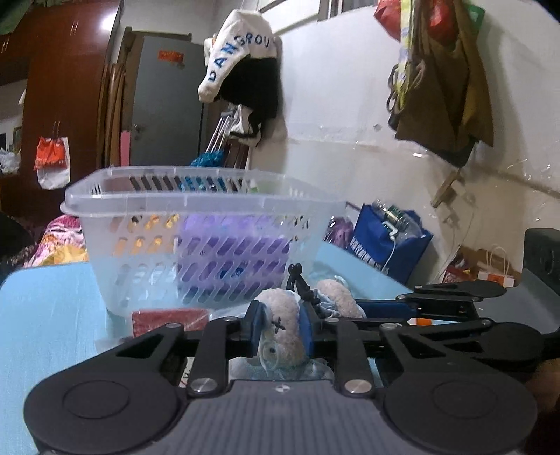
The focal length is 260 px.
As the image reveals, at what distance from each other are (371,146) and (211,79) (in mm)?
811

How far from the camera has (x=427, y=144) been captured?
21.36 inches

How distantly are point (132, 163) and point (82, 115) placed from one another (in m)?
0.77

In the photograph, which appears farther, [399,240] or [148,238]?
[399,240]

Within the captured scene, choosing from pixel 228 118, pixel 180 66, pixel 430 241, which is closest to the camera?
pixel 430 241

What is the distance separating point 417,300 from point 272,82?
4.785 feet

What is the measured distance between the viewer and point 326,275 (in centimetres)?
38.7

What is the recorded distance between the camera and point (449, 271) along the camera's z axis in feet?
2.15

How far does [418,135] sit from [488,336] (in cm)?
58.5

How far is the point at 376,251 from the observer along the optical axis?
753 mm

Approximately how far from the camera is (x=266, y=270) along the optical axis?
277 millimetres

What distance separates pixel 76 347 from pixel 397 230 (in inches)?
31.76

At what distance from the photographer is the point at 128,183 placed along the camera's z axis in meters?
0.31

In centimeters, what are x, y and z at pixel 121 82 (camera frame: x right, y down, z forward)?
(-157.5, -166.5, 185.2)

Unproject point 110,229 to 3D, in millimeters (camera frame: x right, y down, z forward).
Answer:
(-143, -16, 186)

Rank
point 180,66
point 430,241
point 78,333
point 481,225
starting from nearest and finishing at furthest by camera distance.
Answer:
point 78,333, point 481,225, point 430,241, point 180,66

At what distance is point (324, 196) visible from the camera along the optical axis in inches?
12.17

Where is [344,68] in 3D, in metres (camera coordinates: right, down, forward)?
(0.282, -0.785, 0.915)

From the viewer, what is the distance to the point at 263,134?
4.885ft

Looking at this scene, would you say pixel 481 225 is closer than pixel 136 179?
No

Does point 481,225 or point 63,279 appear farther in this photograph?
point 481,225

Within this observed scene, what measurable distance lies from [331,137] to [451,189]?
1.927ft

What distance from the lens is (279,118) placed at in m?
1.34
